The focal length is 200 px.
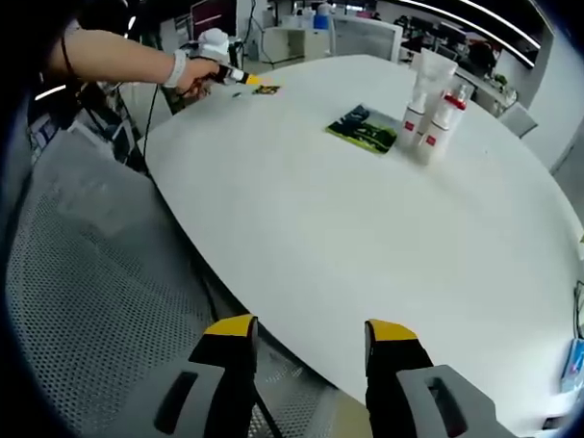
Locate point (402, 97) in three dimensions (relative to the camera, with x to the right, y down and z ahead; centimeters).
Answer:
(30.2, -34.9, 43.7)

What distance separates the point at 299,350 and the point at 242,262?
11.0 cm

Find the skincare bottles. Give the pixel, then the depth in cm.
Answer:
(431, 111), 22.1 cm

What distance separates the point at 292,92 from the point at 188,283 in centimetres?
46.4

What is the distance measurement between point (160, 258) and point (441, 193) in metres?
0.400

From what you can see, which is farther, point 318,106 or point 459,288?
point 318,106

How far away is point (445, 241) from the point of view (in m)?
0.208

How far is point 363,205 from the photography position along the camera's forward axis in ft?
0.799

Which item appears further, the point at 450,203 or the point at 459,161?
the point at 459,161

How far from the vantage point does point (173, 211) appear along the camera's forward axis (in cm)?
26.5

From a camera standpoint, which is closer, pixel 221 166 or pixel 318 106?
pixel 221 166

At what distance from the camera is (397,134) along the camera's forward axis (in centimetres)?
31.7

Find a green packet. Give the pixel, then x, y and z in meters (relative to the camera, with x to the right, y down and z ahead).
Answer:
(364, 128), at (0.127, -0.165, 0.326)

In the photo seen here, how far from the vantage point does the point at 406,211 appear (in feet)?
0.772

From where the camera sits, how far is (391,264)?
0.657 ft

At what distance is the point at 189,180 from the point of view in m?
0.293

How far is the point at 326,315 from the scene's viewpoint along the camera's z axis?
7.06 inches

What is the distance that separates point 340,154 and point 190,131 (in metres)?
0.324

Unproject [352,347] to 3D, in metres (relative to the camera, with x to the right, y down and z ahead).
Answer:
(0.055, 0.122, 0.159)
